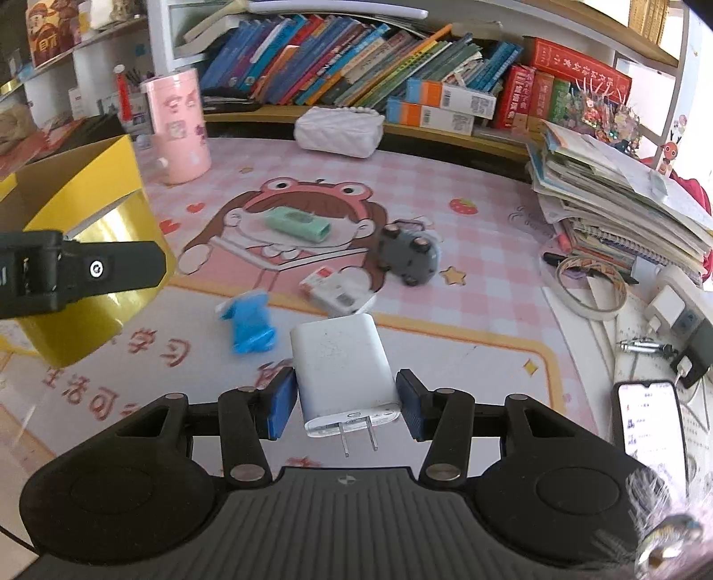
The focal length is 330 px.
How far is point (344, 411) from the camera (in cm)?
11.3
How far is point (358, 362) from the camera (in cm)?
12.6
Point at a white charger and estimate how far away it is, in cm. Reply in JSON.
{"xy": [342, 366], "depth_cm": 12.5}
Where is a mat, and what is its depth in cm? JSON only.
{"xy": [445, 178], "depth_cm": 44.2}
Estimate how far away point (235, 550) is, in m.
0.037
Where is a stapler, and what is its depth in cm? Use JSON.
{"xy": [296, 222], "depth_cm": 31.8}
